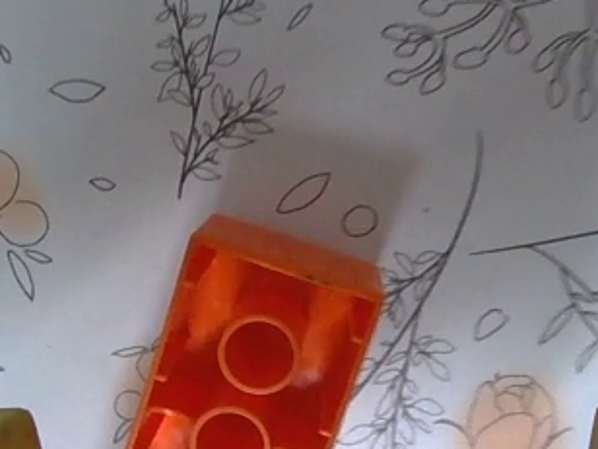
The depth of the spot at pixel (280, 214) is 13.9 centimetres.
As the crow flies, the spot at pixel (280, 214) to the spot at pixel (466, 150) is 3.5 centimetres.
The depth of the spot at pixel (261, 115) is 13.5 centimetres.
From the lens, the spot at pixel (472, 228) is about 13.7 centimetres away.
The distance between the lens and the spot at pixel (466, 150) is 13.4 centimetres.
The camera depth at the spot at pixel (84, 2) is 13.4 centimetres.
Seen from the camera, the spot at pixel (490, 448) lies at a depth of 14.5 centimetres.
